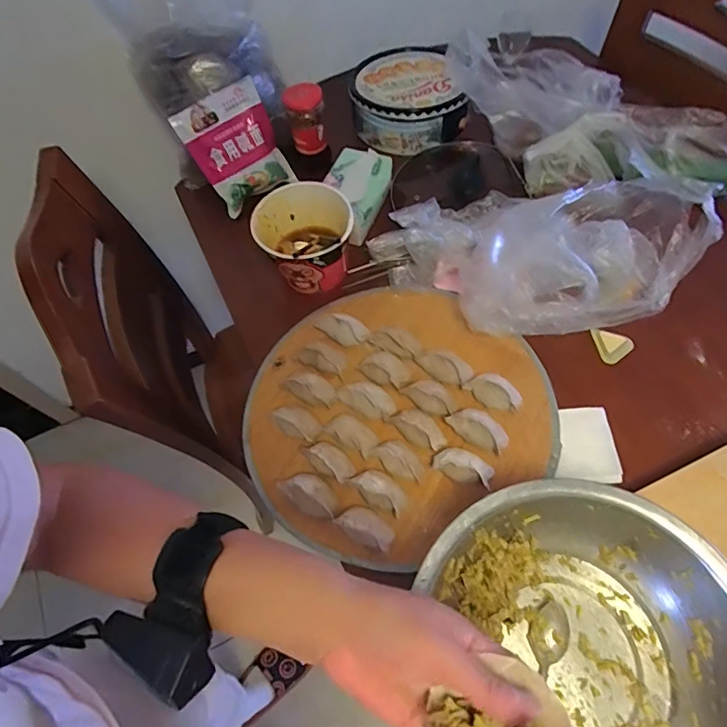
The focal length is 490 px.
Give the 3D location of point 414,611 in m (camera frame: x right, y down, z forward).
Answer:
(0.028, 0.136, 0.267)

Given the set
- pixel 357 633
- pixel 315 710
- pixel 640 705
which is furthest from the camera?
pixel 315 710

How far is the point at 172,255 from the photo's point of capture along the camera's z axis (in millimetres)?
1190

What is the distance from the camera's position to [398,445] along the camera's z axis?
601mm

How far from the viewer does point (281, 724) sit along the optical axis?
1.094 metres

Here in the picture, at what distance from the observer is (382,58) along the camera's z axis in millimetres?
887

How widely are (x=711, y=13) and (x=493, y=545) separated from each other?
100.6 cm

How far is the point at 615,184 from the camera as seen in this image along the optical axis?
660 mm

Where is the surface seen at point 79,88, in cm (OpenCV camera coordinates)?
(-45.5, -43.9, 77.8)

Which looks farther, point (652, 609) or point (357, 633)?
point (652, 609)

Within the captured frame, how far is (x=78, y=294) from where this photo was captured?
663mm

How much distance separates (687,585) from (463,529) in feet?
0.703

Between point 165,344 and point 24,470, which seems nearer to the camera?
point 24,470

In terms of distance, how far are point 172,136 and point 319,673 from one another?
1.198m

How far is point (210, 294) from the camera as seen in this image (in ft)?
4.227

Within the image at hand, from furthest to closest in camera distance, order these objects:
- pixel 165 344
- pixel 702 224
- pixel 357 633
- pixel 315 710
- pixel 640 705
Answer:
pixel 315 710
pixel 165 344
pixel 702 224
pixel 640 705
pixel 357 633

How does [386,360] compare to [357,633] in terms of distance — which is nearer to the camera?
[357,633]

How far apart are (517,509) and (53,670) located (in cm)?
43.8

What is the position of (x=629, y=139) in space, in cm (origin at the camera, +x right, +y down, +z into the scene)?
(41.8, -35.2, 76.5)

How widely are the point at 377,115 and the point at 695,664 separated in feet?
2.784

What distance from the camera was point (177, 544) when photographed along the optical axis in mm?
306

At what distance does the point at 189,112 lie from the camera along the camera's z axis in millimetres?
708
